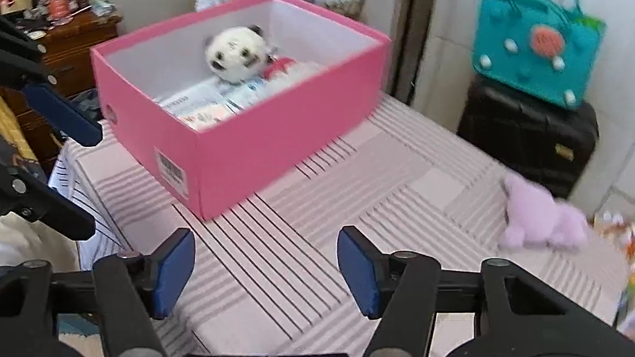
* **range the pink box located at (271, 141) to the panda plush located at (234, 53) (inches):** 6
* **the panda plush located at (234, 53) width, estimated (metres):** 0.08
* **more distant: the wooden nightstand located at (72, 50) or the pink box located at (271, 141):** wooden nightstand
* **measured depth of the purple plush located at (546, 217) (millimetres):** 362
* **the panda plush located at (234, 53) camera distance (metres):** 0.51
